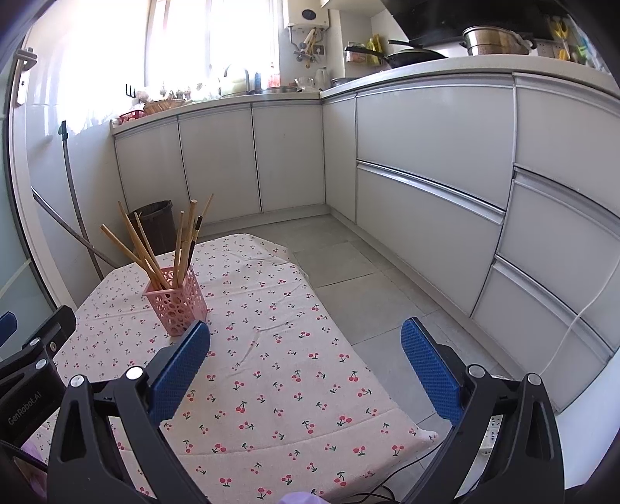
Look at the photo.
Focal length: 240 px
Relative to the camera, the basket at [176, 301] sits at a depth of 320 millimeters.
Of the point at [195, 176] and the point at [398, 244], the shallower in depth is the point at [398, 244].
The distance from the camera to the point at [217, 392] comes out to 267 millimeters.
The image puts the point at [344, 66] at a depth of 1253 millimeters.
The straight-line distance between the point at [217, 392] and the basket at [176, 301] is 147 millimeters.
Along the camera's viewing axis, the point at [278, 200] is 1380 millimeters out.
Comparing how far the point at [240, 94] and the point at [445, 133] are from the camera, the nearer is the point at [445, 133].
